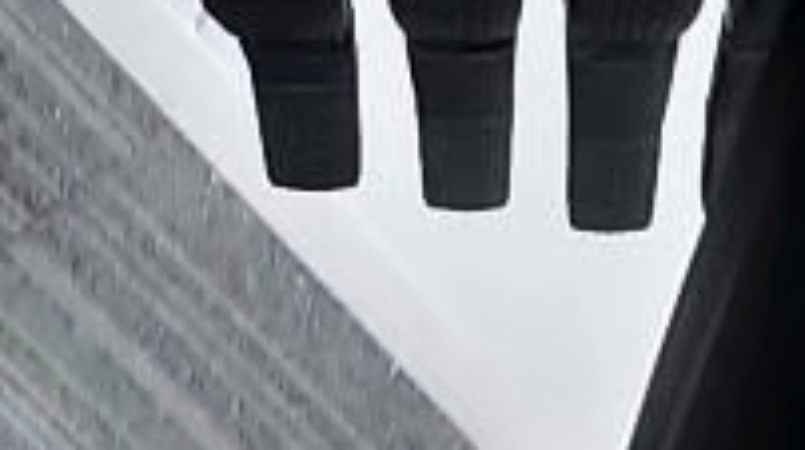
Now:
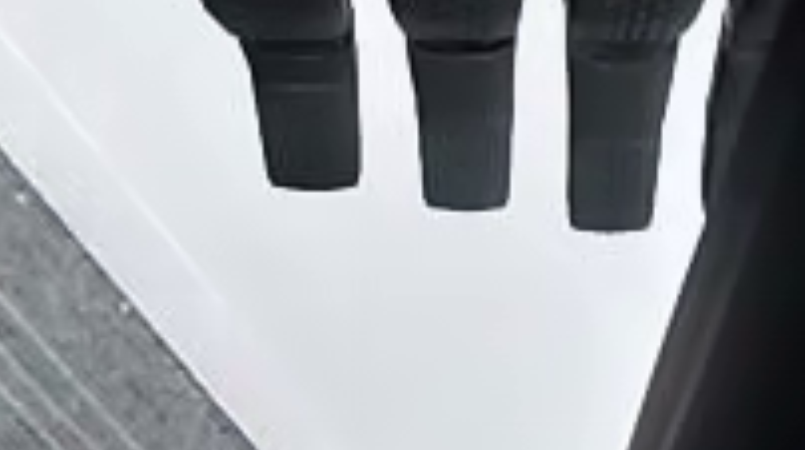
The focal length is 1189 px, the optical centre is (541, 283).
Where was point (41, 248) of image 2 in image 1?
[321, 322]
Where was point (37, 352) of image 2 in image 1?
[323, 414]
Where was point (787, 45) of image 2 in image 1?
on the gripper
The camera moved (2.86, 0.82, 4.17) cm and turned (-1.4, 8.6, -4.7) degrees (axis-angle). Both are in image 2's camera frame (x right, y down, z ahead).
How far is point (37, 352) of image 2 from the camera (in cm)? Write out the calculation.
Match in image 1: (323, 414)
Lens distortion: small
With the camera's turn undone = (323, 414) rotated by (1.4, -8.6, 4.7) degrees = (123, 363)
Shift in x = 123 - 37 = 86 px
Pixels from centre = 123 - 541 = -418 px
Depth = (focal length * move right - pixels from centre * move ahead) / shift = (1189 * 2.86 - (-418) * 4.17) / 86 = (3400.54 - (-1743.06)) / 86 = 5143.6 / 86 = 59.8 cm
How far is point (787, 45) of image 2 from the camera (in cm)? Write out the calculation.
Match in image 1: it moves with the camera, so can't triangulate
Estimated depth ~ 4.8 cm
